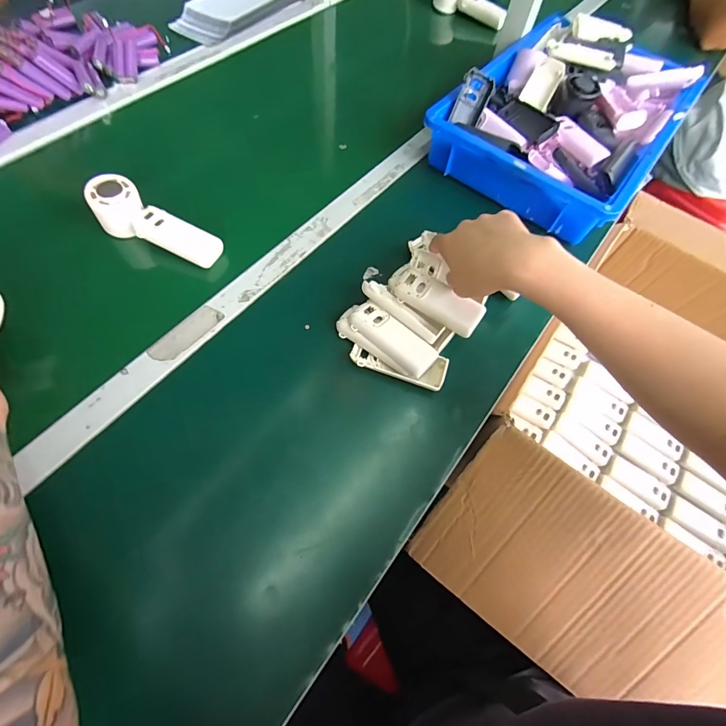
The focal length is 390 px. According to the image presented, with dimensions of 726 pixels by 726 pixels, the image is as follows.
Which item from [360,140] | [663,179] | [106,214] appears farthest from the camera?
[360,140]

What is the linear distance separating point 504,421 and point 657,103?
57.5 cm

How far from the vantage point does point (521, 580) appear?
1.430 feet

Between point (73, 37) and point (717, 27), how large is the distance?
1.272m

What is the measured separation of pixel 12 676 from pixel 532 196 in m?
0.675

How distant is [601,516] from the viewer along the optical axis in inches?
15.98

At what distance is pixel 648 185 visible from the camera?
1.120 metres

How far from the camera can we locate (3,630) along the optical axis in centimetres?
24.7

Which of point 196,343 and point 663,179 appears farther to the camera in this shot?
point 663,179

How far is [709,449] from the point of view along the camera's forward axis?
11.30 inches

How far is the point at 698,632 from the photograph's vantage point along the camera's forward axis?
1.266 feet

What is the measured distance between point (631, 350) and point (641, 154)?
16.61 inches

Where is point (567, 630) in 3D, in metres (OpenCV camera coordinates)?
(0.224, 0.294, 0.429)

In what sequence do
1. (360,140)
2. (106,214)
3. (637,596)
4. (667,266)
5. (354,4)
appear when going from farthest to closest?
(360,140) → (354,4) → (667,266) → (106,214) → (637,596)

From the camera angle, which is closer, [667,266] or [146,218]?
[146,218]

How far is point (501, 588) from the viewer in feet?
1.448

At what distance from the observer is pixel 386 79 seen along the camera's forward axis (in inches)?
55.19

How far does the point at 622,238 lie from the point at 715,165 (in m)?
0.698

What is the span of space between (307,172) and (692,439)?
1.099m

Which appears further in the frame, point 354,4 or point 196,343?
point 354,4

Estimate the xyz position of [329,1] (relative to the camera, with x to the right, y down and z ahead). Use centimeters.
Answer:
(-7.1, -77.3, 81.3)

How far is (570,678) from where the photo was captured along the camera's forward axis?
16.94 inches

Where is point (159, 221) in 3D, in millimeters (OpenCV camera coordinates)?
(-255, -177, 479)
